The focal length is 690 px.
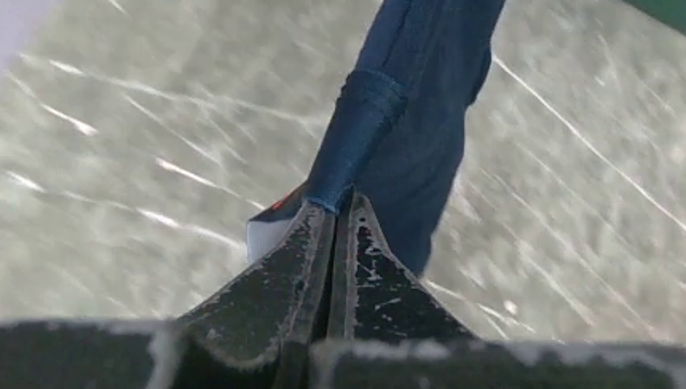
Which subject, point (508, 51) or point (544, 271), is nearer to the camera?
point (544, 271)

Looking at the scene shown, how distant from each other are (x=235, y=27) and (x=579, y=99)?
29.4 centimetres

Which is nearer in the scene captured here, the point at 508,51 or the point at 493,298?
the point at 493,298

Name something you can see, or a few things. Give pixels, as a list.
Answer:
- cloth [434,43]

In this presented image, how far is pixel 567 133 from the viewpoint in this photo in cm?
54.3

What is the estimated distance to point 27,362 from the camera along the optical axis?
1.37 inches

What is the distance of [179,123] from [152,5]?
4.55 inches

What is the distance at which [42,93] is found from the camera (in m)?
0.565

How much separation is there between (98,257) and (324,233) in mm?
448

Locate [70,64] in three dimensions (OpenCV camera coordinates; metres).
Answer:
(-0.225, -0.109, 0.572)

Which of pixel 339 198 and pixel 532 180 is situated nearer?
pixel 339 198

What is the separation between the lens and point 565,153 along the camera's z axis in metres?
0.538

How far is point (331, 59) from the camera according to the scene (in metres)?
0.567

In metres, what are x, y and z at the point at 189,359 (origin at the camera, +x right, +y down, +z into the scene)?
(-0.008, 0.009, 0.039)

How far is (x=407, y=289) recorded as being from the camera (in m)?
0.092

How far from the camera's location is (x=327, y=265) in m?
0.102

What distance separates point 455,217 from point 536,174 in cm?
7.4

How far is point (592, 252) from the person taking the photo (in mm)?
514
